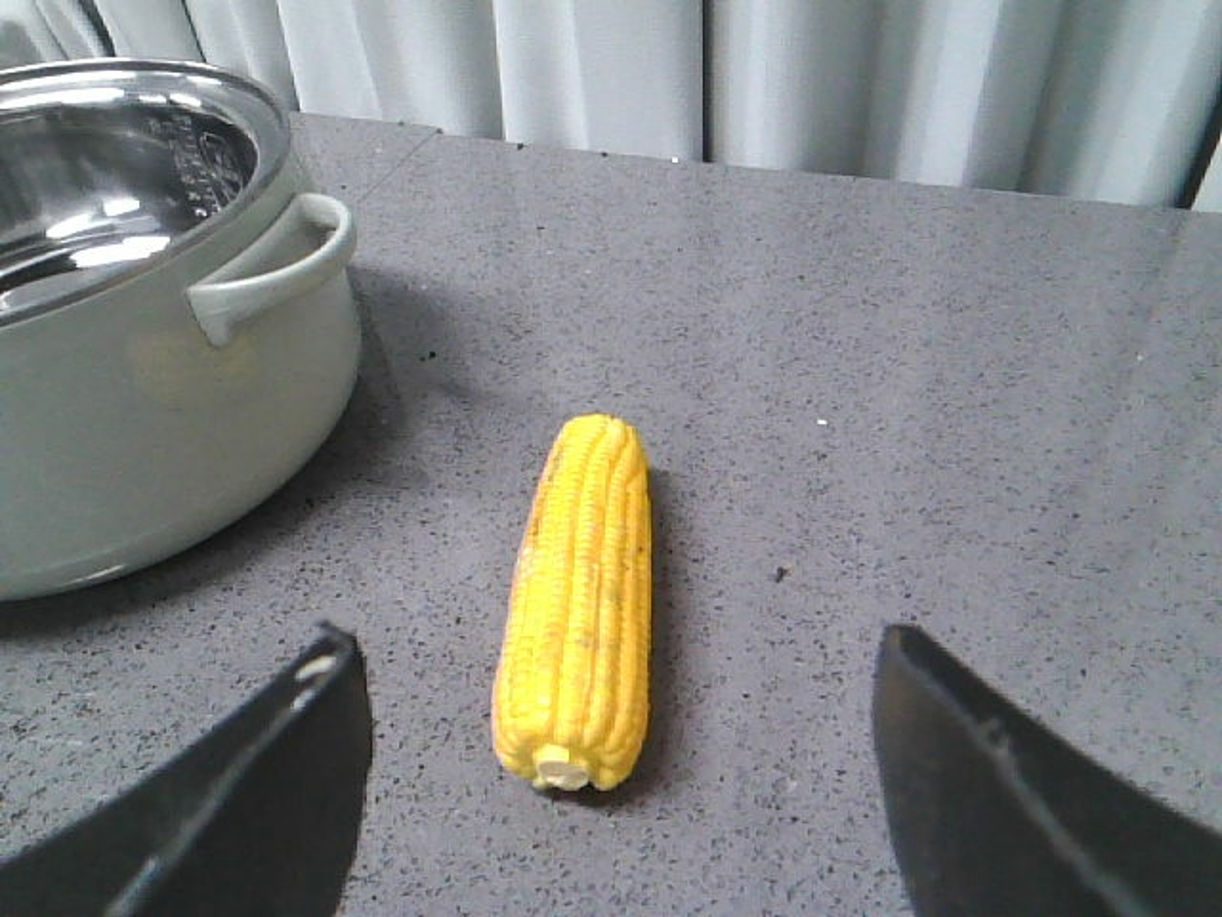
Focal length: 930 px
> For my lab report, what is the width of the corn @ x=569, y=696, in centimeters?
about 4.8 centimeters
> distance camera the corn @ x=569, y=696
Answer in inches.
about 11.2 inches
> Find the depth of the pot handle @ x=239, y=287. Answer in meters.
about 0.324 meters
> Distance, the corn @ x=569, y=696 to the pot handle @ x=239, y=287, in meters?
about 0.179 meters
